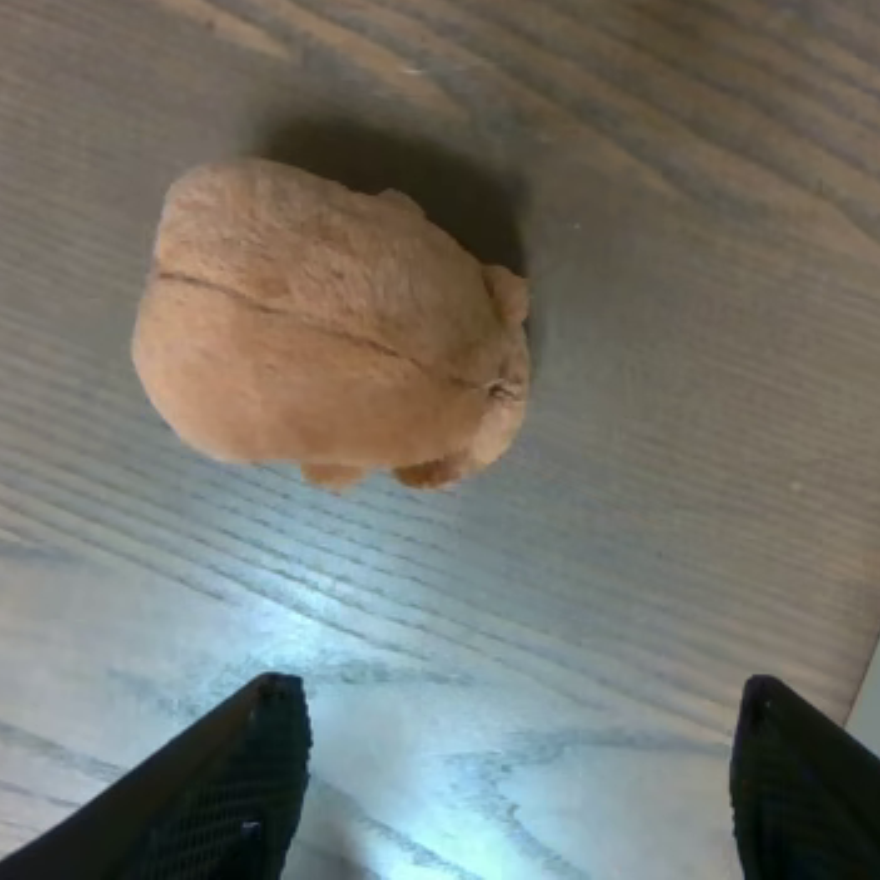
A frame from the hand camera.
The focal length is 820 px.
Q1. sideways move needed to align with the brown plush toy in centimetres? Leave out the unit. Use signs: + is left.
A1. +3.9

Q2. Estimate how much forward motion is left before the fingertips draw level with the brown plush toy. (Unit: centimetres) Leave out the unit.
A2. 10.5

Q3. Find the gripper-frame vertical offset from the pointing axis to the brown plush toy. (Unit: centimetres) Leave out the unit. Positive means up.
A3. +0.5

